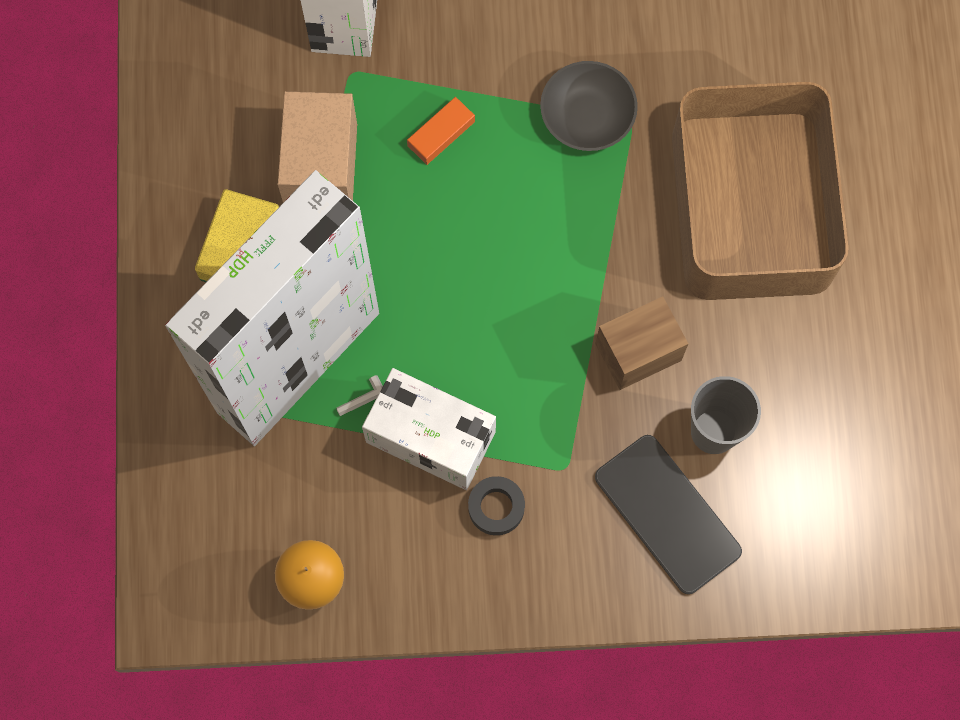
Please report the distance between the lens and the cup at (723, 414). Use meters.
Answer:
1.83
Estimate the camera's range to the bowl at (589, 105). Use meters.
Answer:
1.92
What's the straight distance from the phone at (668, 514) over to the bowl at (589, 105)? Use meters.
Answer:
0.45
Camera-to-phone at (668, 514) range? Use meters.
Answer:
1.80
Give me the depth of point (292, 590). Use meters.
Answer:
1.73
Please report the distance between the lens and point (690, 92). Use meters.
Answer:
1.84
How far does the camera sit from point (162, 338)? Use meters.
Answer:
1.86
